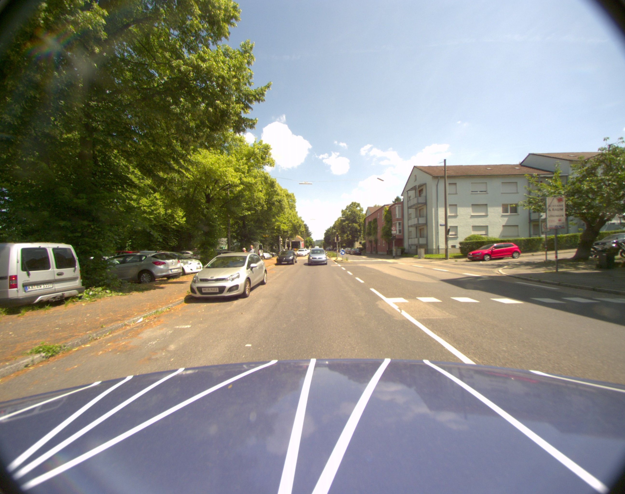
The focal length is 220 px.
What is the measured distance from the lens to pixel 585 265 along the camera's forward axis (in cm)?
1218

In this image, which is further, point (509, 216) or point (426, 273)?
point (509, 216)

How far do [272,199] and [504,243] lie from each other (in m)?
22.0

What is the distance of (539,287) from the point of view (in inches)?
336

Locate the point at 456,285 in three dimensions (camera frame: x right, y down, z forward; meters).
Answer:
(5.89, 1.48, 9.06)

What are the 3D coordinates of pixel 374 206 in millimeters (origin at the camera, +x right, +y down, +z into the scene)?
(17903, -12675, 64406)

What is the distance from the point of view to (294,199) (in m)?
50.3

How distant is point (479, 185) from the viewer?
28.0m

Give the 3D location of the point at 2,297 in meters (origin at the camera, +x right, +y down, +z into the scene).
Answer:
(-6.79, 1.04, 4.79)

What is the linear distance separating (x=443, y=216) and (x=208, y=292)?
29542mm

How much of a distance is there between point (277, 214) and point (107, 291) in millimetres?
21624

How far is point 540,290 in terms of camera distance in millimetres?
7959

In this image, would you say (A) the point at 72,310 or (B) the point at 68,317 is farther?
(A) the point at 72,310

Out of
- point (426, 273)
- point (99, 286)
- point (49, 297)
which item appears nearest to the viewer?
point (49, 297)

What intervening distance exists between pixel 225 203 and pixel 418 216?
78.8ft

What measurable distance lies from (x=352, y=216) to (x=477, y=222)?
4368 cm

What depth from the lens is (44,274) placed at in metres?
5.68

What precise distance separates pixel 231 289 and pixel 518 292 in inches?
375

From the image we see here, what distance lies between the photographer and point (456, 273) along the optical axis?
13.0 m

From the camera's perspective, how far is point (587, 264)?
12401 millimetres

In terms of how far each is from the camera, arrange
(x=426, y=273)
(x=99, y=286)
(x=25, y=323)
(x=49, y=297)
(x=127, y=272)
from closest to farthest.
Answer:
(x=25, y=323)
(x=49, y=297)
(x=99, y=286)
(x=127, y=272)
(x=426, y=273)

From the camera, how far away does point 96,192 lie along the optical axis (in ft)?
24.6

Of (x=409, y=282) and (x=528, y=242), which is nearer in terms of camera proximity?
(x=409, y=282)
